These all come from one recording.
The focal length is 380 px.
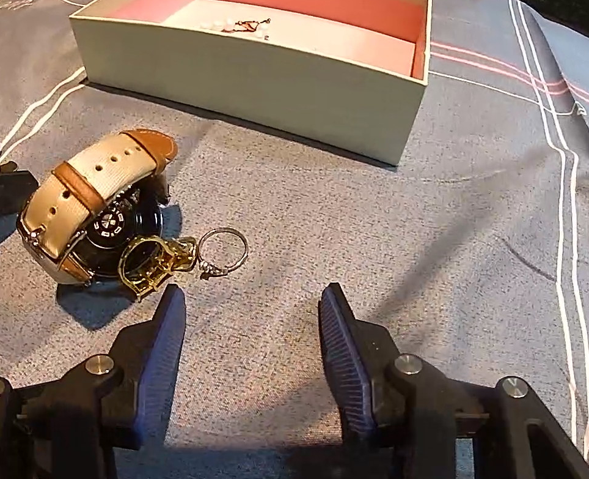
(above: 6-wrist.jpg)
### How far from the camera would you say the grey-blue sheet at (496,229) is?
14.6 centimetres

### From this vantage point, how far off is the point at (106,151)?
9.6 centimetres

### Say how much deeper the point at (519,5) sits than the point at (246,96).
15.2 centimetres

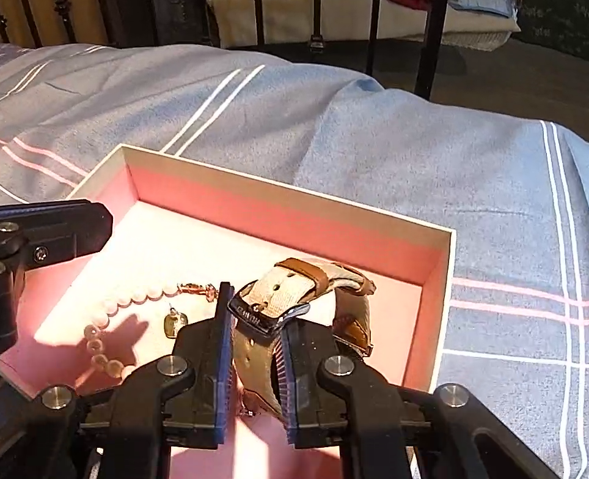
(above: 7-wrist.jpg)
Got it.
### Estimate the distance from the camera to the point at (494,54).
151.7 centimetres

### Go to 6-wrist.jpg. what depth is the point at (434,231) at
15.1 centimetres

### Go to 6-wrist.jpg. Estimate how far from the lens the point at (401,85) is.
14.1 centimetres

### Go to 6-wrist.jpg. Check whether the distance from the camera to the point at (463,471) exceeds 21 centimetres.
no

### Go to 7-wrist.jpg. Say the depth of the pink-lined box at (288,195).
19.1 centimetres

